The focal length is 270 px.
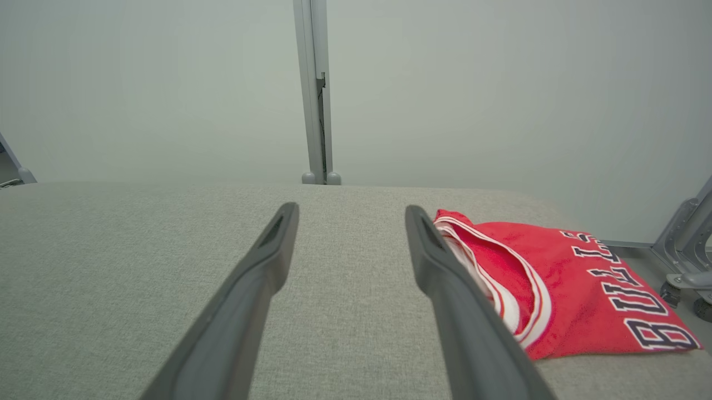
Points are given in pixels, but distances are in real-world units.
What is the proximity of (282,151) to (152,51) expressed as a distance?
1.235ft

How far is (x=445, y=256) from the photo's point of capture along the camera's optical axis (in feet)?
0.265

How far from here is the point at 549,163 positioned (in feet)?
2.248

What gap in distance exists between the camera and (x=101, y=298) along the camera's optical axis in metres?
0.254

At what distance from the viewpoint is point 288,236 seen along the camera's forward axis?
91mm

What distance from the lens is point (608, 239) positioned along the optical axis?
78.5 cm

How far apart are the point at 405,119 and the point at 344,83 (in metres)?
0.171

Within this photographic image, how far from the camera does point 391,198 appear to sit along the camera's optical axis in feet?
1.397

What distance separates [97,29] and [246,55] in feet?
1.217

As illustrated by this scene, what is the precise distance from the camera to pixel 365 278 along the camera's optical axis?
27.8 centimetres

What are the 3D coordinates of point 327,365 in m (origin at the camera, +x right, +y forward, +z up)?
(-0.022, 0.207, -0.130)

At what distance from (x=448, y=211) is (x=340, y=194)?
177mm

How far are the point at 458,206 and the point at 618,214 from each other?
678mm

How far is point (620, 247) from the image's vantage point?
0.803m

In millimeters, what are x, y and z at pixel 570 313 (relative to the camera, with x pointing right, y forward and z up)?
(182, 223, -99)

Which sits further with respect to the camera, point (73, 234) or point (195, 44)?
point (195, 44)

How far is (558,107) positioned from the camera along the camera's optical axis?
0.615 meters

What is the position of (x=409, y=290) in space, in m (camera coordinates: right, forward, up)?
(0.053, 0.265, -0.092)

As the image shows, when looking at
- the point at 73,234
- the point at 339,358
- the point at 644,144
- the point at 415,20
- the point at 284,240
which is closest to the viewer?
the point at 284,240

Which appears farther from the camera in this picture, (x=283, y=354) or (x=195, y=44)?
(x=195, y=44)

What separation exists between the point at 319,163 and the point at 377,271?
1.667 feet

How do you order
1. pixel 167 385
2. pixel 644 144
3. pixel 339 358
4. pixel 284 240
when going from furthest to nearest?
1. pixel 644 144
2. pixel 339 358
3. pixel 284 240
4. pixel 167 385

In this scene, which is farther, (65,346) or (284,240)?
(65,346)
